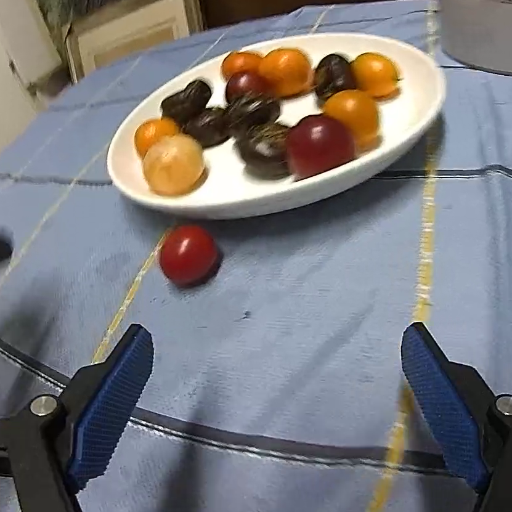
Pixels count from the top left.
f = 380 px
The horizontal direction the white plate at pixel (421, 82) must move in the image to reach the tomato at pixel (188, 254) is left.
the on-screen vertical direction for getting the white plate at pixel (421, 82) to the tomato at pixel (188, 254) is down
